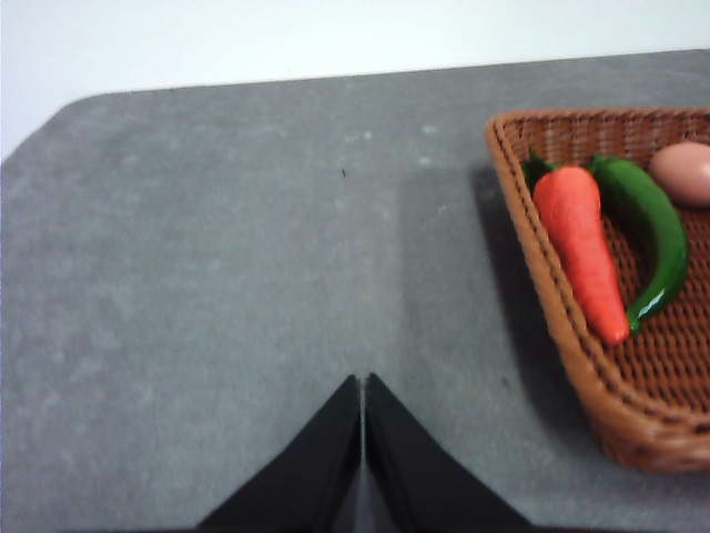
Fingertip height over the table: 11.7 centimeters
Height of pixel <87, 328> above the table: 0.0 centimeters
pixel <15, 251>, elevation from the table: 0.0 centimeters
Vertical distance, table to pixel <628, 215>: 2.8 centimeters
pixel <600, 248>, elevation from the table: 4.0 centimeters
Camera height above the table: 21.6 centimeters
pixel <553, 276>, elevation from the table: 6.2 centimeters
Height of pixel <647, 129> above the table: 5.2 centimeters
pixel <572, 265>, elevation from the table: 3.6 centimeters
